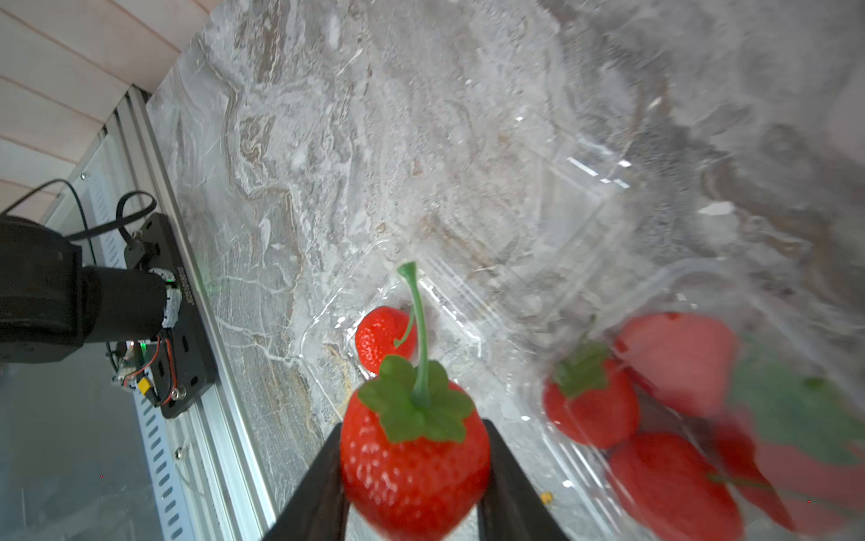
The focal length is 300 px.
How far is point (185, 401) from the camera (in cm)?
26.9
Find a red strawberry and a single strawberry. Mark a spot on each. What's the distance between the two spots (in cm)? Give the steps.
Red strawberry: at (415, 459), depth ~ 6.6 cm
Single strawberry: at (381, 335), depth ~ 17.8 cm
Difference in the image plane ~ 2.0 cm
Depth difference = 17.8 - 6.6 = 11.2 cm
Straight-line distance = sqrt(difference in the image plane**2 + depth difference**2) = sqrt(2.0**2 + 11.2**2) = 11.4 cm
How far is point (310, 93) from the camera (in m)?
0.27
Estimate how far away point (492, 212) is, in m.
0.20
